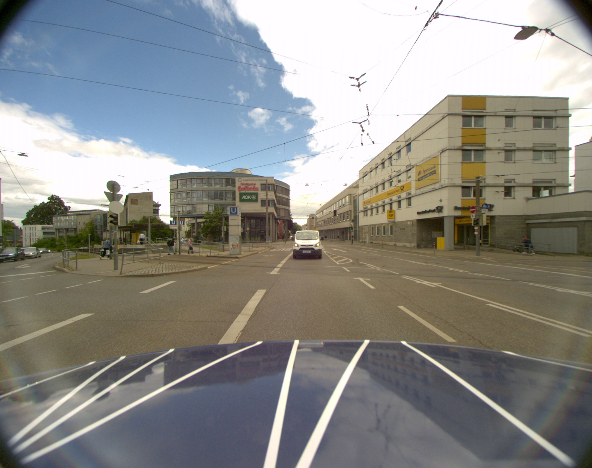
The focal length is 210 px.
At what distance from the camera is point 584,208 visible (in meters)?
16.6

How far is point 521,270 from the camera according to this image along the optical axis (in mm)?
9919

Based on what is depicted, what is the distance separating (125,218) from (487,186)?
103m

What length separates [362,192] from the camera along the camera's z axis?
141 feet

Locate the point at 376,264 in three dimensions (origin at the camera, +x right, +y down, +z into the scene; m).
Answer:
(4.56, 1.60, 11.99)

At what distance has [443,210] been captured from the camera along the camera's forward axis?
20.7 m

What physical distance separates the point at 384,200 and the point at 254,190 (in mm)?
26548

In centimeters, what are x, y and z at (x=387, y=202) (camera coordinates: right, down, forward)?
(1396, -523, 3208)

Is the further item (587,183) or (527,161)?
(587,183)

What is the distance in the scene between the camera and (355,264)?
38.4 feet

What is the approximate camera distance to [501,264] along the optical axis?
12.1 m

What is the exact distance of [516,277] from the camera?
322 inches

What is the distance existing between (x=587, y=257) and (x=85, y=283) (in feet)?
105

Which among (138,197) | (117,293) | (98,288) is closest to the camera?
(117,293)

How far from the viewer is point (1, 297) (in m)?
6.36

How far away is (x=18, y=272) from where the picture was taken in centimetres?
1207

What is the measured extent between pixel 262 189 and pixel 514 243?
4302cm

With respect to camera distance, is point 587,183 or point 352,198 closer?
point 587,183

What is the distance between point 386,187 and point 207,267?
2978 centimetres

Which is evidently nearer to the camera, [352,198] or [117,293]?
[117,293]

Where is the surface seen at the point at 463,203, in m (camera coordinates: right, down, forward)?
(15.99, -3.14, 19.98)

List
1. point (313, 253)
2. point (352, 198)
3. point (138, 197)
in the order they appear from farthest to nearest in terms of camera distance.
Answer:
point (138, 197) > point (352, 198) > point (313, 253)

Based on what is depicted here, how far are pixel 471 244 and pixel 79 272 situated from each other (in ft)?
117
